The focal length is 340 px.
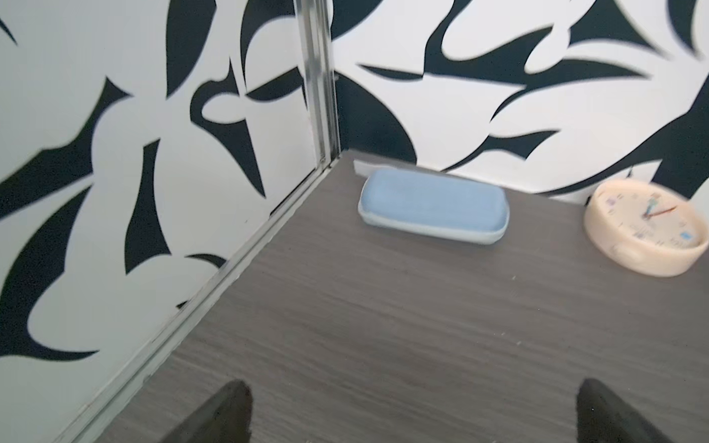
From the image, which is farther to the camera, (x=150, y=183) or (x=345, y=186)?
(x=345, y=186)

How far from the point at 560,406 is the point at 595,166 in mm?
310

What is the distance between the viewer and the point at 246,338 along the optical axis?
0.314 meters

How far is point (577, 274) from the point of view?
34.0 cm

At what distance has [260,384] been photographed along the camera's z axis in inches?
11.14

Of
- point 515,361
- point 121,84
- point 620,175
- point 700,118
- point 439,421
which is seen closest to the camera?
point 439,421

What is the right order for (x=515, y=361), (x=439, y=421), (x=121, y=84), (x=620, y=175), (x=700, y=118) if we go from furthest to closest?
(x=620, y=175) > (x=700, y=118) > (x=121, y=84) > (x=515, y=361) > (x=439, y=421)

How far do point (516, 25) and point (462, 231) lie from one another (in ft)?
0.780

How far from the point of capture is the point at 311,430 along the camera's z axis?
254 millimetres

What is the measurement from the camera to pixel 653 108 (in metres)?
0.351

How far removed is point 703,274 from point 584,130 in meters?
0.204

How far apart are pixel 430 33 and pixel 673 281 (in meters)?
0.394

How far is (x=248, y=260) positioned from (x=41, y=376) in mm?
170

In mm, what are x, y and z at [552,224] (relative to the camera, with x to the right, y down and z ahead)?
(253, 3, 399)

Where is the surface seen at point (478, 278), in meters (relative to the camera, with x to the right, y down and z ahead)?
(0.133, 0.056, 0.345)

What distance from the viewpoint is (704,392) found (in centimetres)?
24.4

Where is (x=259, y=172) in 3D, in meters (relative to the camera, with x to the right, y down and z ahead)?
(-0.124, -0.062, 0.477)

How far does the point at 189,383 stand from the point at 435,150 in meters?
0.402

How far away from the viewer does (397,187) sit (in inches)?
15.55

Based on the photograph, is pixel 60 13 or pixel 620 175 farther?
pixel 620 175

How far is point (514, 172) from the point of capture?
469mm

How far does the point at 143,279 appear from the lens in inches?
14.28

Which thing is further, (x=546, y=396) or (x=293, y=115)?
(x=293, y=115)
